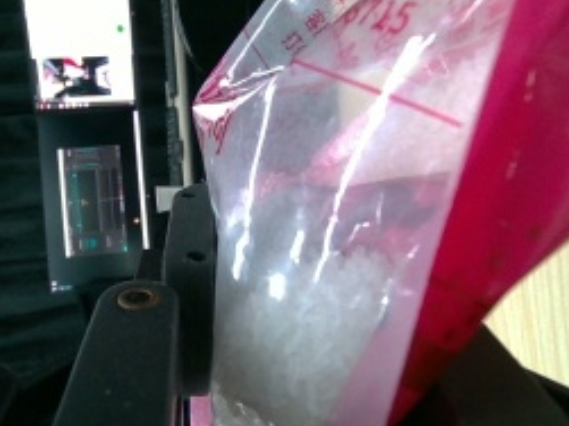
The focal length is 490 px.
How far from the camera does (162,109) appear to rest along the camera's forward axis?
5.476ft

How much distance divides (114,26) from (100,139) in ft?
1.192

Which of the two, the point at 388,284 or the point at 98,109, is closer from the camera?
the point at 388,284

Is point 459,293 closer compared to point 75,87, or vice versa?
point 459,293

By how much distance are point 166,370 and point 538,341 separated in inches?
11.85

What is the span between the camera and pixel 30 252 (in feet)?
5.692

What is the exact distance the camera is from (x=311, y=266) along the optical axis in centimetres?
7.2

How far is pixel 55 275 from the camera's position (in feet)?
4.951

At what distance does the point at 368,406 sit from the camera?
64 millimetres

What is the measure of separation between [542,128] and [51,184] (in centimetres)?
164.3

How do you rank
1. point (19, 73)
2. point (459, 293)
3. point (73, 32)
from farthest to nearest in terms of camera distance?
point (19, 73) > point (73, 32) > point (459, 293)

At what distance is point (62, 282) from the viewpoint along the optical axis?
4.964 feet

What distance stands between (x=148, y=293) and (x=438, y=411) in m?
0.045

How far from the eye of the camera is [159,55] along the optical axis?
1684mm

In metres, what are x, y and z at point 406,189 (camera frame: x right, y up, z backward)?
(0.015, 0.003, -0.064)

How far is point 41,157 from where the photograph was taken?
1500 mm

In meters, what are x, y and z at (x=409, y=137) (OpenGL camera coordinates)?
(0.015, 0.010, -0.065)

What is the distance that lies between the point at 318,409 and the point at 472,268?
28 mm

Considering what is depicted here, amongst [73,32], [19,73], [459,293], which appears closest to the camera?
[459,293]

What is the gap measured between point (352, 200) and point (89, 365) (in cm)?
4.1

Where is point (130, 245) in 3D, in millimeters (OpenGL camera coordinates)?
(-500, -107, -1545)

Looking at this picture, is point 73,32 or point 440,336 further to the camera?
point 73,32

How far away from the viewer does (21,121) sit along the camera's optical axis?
1.715m
